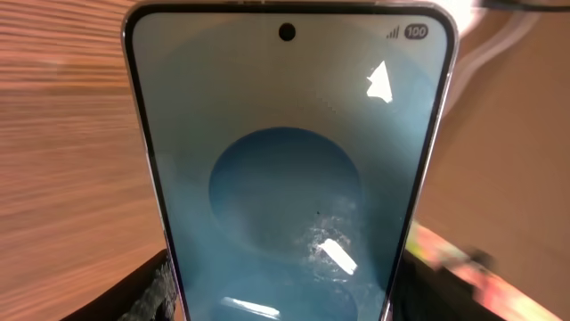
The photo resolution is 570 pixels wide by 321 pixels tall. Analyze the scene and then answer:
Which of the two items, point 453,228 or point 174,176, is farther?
point 453,228

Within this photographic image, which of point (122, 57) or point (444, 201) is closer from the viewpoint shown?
point (122, 57)

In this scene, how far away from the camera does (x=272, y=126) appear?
7.1 centimetres

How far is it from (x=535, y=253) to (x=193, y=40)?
0.910 m

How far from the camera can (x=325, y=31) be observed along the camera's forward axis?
0.061 m

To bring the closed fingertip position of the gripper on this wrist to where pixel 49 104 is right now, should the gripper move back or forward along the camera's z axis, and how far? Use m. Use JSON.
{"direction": "forward", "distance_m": 0.033}

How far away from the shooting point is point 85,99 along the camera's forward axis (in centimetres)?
13.7

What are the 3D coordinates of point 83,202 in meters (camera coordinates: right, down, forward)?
(-0.118, 0.024, 0.167)

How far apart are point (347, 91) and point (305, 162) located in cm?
2.1

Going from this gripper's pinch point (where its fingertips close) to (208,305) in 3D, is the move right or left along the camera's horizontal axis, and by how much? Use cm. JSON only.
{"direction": "left", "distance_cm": 2.4}

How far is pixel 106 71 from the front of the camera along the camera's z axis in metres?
0.137

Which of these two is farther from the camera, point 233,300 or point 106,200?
point 106,200

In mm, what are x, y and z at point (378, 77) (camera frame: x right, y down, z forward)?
(21, -19, 65)

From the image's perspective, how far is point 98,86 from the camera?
0.138 meters

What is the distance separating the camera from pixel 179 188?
0.259 ft

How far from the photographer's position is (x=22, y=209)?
14.6cm

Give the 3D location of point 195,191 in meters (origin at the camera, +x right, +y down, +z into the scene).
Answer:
(-0.025, 0.008, 0.079)

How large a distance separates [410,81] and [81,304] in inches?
10.29

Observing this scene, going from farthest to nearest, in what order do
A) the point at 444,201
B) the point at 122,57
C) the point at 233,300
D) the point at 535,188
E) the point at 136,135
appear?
the point at 444,201 > the point at 535,188 > the point at 136,135 > the point at 122,57 > the point at 233,300

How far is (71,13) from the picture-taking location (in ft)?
0.382

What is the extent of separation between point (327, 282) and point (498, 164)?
76.7cm

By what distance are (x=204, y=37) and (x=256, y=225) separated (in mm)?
51

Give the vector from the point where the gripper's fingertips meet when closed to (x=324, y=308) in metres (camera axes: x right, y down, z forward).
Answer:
(0.014, 0.015, 0.000)

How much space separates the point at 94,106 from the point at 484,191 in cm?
83.2

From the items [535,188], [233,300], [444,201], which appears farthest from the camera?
[444,201]

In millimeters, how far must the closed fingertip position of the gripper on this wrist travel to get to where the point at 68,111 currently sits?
123

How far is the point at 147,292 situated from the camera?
0.226ft
